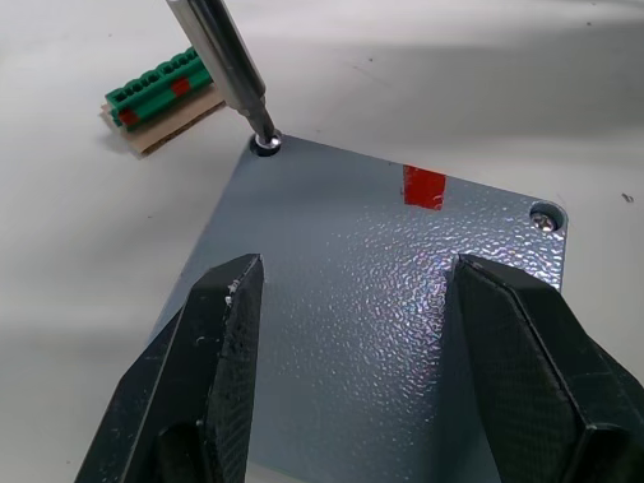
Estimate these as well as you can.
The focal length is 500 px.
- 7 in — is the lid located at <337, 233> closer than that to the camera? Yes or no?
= Yes.
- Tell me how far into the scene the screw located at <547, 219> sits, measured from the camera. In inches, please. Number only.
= 4.5
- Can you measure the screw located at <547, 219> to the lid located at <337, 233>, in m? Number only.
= 0.049
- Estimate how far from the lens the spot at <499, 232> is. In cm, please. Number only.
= 11.2
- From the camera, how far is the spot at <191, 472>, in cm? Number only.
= 6.1
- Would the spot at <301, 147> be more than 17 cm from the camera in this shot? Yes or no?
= No.
